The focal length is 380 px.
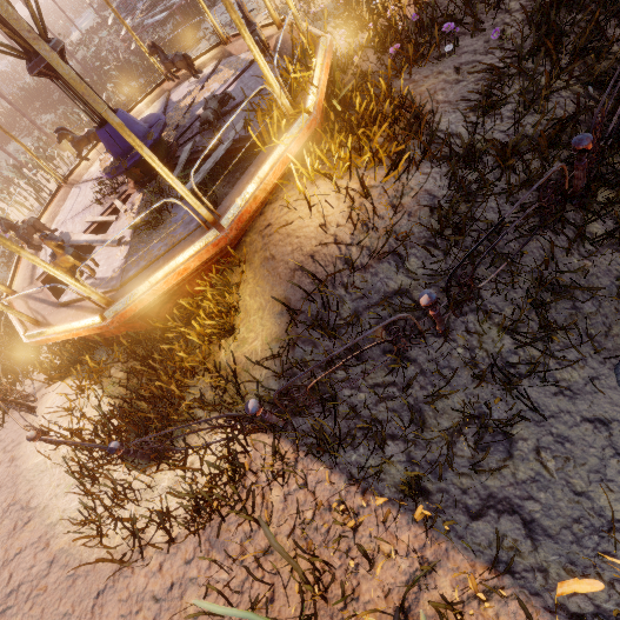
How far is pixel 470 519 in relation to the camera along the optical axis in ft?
10.1

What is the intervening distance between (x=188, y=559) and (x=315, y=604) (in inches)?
57.5

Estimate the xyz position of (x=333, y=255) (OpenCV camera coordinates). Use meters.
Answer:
(0.28, -0.62, 4.45)

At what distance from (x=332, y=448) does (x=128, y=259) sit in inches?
171

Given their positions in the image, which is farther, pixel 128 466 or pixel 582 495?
pixel 128 466

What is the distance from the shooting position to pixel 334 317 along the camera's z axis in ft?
14.2

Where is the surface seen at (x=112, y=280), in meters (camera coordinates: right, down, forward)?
(-3.07, -0.44, 5.95)

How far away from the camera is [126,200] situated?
25.4 ft

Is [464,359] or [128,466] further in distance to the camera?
[128,466]

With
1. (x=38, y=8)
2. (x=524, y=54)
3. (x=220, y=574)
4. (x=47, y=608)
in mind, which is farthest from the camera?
(x=38, y=8)

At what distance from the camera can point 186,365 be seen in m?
5.19

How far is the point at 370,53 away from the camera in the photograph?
25.2ft

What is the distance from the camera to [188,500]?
13.4 ft

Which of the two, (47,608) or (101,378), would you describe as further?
(101,378)

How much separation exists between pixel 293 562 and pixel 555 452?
7.99ft

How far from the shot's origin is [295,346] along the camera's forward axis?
14.8 ft

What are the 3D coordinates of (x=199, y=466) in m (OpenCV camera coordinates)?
(-1.34, 1.91, 4.51)

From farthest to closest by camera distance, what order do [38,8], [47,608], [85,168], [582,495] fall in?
1. [85,168]
2. [38,8]
3. [47,608]
4. [582,495]

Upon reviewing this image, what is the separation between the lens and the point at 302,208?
16.5 ft

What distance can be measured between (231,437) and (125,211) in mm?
5002

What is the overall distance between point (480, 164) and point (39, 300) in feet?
24.4

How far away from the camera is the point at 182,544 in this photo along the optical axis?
12.6ft

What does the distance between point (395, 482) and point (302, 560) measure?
1.10 m
